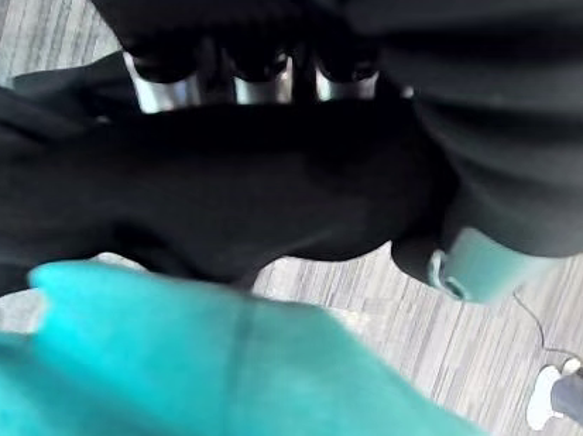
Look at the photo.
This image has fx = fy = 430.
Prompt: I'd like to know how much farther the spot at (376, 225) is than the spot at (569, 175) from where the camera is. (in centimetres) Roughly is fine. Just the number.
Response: 3

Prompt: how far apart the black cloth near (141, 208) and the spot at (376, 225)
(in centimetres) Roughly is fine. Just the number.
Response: 5

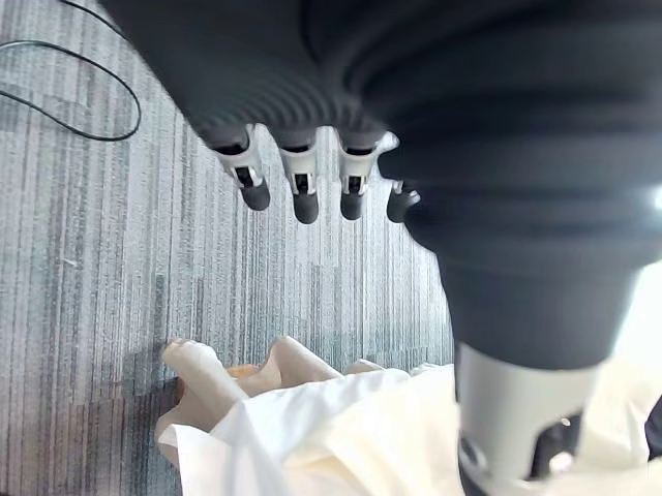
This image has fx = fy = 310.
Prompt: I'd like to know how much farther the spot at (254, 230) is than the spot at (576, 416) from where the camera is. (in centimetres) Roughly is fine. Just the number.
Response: 57

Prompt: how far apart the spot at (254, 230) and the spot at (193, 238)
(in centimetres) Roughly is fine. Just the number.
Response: 12

